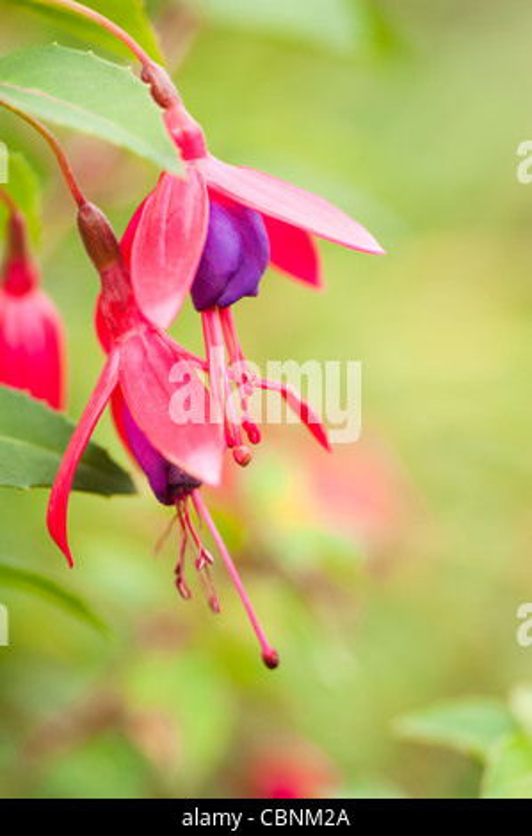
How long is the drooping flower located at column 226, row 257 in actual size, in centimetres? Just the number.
5

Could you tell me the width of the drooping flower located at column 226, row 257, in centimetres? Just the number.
3

